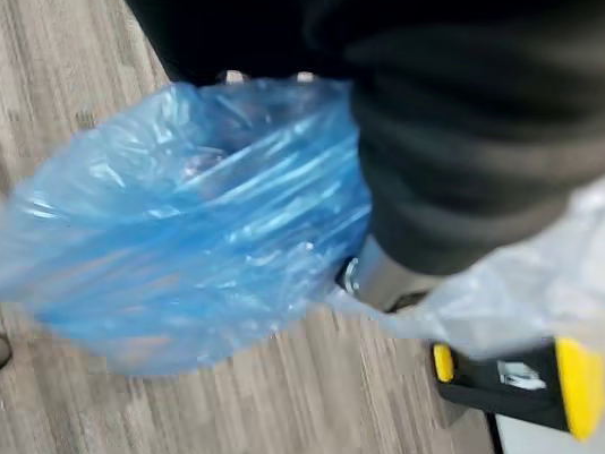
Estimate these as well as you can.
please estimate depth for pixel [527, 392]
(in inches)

41 inches

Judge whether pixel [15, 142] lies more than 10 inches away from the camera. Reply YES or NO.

YES

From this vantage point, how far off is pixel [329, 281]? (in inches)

5 inches

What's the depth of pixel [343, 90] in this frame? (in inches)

4 inches

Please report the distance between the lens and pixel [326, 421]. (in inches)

34 inches

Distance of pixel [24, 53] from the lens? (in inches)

23 inches

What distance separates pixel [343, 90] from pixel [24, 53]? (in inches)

27 inches

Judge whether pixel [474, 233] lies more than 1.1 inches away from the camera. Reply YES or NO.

YES

